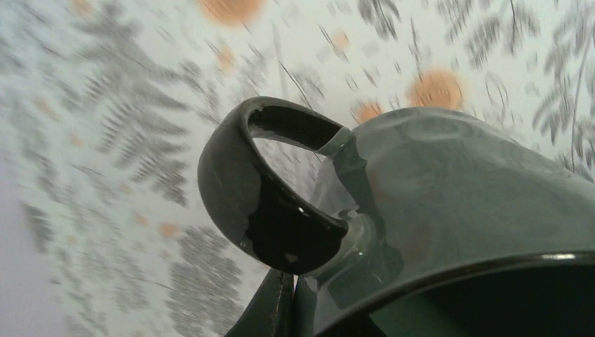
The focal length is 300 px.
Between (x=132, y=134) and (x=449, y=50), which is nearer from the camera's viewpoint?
(x=449, y=50)

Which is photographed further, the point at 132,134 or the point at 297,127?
the point at 132,134

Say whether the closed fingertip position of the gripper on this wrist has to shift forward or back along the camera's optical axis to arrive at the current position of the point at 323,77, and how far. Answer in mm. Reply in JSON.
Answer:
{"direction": "forward", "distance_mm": 94}

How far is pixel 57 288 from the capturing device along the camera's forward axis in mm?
326

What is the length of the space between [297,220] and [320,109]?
0.140 metres

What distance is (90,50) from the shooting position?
230mm

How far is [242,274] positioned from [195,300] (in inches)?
2.45

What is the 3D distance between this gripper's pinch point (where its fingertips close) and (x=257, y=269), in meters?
0.161

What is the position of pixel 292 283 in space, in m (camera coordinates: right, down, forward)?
(-0.002, 0.031, 0.081)

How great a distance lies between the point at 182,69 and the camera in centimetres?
21.3

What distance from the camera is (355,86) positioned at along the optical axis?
185 mm

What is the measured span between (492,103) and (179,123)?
0.205m

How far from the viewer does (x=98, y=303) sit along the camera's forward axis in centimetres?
31.5

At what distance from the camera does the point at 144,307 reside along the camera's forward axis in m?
0.296

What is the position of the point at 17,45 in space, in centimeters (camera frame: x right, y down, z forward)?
(-23.1, -10.0, 24.8)

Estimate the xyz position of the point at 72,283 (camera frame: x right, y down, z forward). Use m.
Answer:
(-0.239, 0.123, 0.317)

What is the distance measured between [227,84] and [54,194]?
21.7cm

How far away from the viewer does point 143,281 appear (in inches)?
11.26

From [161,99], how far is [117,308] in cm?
22.9

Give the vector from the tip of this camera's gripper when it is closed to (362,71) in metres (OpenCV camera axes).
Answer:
(0.036, -0.092, 0.086)

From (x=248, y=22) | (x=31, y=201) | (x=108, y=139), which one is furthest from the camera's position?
(x=31, y=201)

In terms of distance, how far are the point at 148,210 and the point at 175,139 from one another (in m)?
0.074

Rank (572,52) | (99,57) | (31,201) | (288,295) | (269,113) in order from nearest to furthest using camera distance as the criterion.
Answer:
(288,295) → (269,113) → (572,52) → (99,57) → (31,201)

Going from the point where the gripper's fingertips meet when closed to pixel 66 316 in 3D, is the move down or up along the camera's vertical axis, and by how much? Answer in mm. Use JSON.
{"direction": "down", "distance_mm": 133}

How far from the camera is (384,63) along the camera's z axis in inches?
6.96

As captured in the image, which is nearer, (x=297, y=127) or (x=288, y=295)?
(x=288, y=295)

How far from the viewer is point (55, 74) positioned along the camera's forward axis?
0.804 feet
